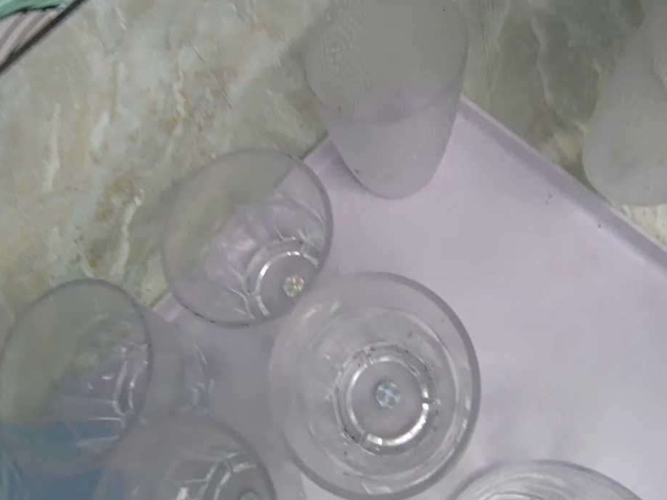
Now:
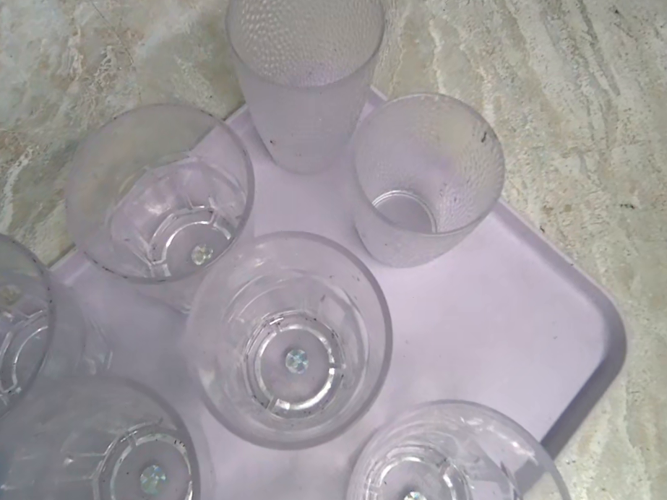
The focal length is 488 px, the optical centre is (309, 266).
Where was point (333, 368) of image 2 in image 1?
[427, 403]
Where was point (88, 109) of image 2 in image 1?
[190, 148]
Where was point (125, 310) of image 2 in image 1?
[224, 339]
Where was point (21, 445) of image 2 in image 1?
[127, 476]
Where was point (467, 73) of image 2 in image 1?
[578, 71]
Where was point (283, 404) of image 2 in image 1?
[375, 440]
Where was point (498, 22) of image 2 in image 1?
[616, 8]
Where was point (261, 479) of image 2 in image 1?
out of view
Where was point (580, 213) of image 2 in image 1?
out of view
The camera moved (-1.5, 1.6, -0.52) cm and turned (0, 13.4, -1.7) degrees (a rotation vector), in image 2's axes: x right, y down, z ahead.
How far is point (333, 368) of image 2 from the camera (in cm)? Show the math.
Same point in image 1: (427, 403)
Lens distortion: small, but non-square pixels can throw off triangulation
Depth ≈ 28.0 cm
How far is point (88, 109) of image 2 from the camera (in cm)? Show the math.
Same point in image 1: (190, 148)
Lens distortion: small, but non-square pixels can throw off triangulation
Depth ≈ 34.0 cm
